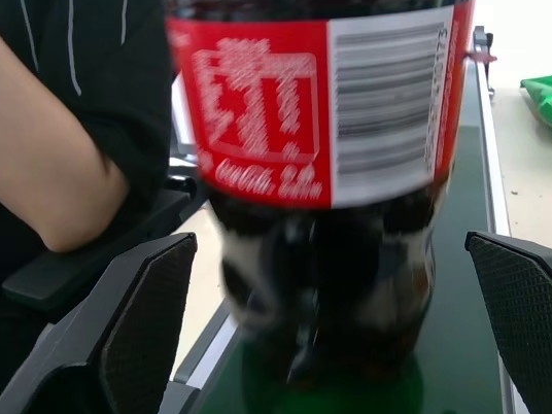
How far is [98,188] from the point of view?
41.4 cm

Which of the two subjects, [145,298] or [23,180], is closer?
[145,298]

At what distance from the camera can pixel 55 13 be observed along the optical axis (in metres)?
0.386

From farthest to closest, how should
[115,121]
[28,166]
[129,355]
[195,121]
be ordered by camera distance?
[115,121]
[28,166]
[195,121]
[129,355]

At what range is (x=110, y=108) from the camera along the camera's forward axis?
0.409 m

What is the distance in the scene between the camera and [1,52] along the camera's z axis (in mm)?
332

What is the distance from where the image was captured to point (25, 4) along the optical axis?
14.94 inches

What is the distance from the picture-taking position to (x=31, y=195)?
37.2 centimetres

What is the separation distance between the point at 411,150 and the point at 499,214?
0.406ft

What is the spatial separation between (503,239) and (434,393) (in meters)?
0.051

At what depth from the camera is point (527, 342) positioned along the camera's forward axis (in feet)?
0.241

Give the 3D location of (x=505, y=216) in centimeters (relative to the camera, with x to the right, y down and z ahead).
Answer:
(10.2, 0.4, 17.6)

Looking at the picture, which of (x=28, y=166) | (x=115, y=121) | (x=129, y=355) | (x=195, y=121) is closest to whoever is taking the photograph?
(x=129, y=355)

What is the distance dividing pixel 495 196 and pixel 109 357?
188mm

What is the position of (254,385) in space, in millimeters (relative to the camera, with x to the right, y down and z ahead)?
(-6, 53, 121)

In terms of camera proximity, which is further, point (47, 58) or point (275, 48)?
point (47, 58)

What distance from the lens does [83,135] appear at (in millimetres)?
384

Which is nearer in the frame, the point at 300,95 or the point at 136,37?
the point at 300,95

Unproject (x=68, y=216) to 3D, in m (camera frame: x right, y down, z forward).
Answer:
(-0.202, 0.010, 0.404)

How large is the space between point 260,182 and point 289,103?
1.9 cm

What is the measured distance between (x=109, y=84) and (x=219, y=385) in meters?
0.369

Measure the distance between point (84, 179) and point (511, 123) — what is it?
1.422 ft

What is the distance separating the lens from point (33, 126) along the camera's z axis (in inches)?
13.65
